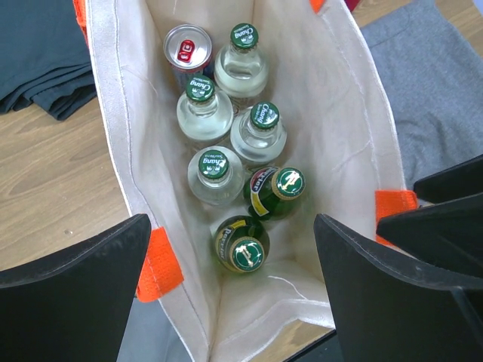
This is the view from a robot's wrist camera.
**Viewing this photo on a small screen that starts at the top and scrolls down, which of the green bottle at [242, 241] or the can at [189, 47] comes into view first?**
the can

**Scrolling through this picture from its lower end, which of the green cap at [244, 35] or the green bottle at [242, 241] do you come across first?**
the green bottle

